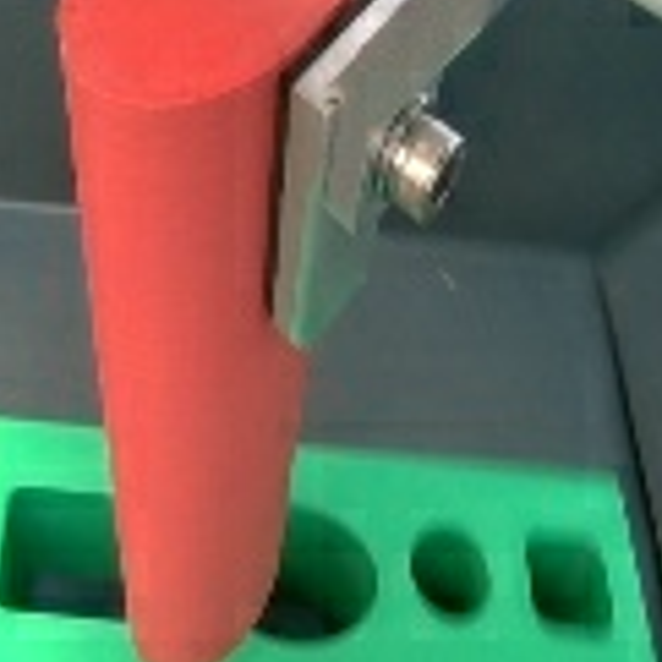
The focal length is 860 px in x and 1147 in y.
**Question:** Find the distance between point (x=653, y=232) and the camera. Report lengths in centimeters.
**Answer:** 42.0cm or so.

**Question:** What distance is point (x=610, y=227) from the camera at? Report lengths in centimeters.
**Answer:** Approximately 43.7cm.

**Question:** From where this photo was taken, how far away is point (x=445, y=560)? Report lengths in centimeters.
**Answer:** I'd say 31.0cm.

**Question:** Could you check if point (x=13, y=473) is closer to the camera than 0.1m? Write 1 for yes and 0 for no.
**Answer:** 0

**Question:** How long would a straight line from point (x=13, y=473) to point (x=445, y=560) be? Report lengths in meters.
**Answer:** Around 0.153m, point to point.

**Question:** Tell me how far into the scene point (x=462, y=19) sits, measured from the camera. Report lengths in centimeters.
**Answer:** Somewhere near 11.1cm.

